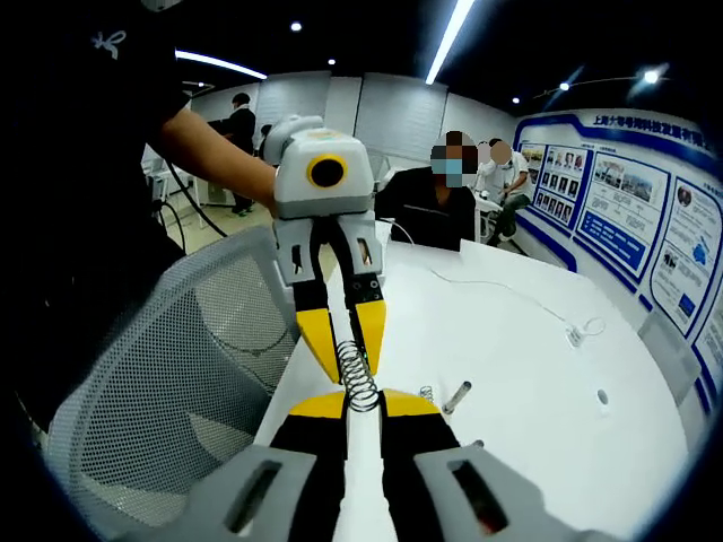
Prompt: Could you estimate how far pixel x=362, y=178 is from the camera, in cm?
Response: 16.6 cm

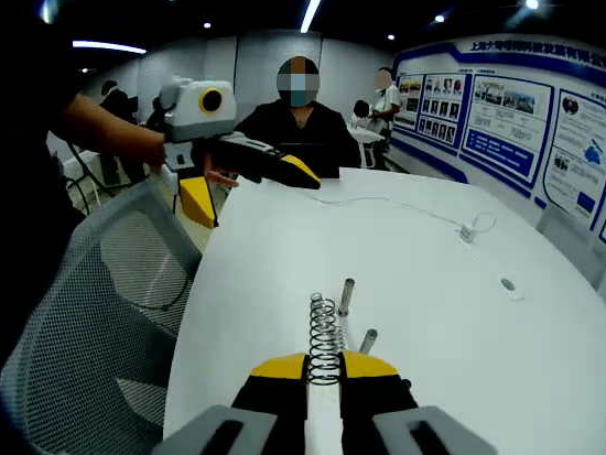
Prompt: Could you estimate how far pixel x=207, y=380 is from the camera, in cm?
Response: 19.7 cm

